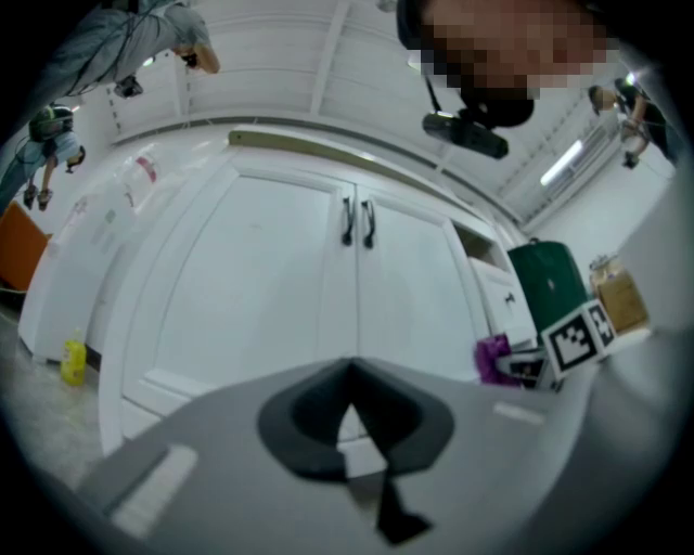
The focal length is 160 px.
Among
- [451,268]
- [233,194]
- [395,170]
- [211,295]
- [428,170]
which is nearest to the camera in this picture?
[211,295]

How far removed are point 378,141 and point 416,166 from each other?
661 mm

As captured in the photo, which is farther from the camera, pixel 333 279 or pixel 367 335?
pixel 333 279

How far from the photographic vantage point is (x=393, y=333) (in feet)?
0.703

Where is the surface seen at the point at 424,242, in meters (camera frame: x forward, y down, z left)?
(0.334, -0.079, -0.164)

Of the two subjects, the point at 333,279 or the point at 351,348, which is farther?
the point at 333,279

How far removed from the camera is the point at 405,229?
331mm

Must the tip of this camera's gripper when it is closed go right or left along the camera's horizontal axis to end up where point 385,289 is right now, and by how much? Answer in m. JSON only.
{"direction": "right", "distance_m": 0.046}

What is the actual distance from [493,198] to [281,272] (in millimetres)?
4078

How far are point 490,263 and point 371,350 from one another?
0.646 m

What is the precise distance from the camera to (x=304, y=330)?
18.1cm

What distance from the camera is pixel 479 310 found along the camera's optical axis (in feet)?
0.952

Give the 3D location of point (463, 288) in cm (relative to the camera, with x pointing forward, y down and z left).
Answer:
(30.9, 2.3, -24.5)

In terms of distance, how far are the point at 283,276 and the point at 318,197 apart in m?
0.182

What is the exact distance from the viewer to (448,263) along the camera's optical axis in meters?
0.329

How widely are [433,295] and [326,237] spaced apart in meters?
0.209

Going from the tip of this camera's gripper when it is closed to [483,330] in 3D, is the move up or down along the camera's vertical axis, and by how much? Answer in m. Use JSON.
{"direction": "down", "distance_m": 0.052}

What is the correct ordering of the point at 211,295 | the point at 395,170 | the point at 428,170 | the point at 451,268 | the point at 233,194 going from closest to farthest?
the point at 211,295 < the point at 233,194 < the point at 451,268 < the point at 395,170 < the point at 428,170

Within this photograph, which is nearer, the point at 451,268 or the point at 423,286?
the point at 423,286

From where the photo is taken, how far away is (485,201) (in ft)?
8.237

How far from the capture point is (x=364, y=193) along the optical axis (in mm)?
340

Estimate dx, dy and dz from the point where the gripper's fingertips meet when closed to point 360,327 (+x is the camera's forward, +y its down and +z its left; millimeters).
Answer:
(91, 10, -6)

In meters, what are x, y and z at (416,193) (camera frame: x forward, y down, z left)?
(0.425, -0.248, -0.197)

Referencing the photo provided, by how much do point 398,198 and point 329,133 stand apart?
2168mm

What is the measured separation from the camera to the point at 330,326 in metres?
0.191

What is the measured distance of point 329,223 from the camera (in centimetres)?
26.8

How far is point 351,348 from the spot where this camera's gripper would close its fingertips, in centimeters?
8.2
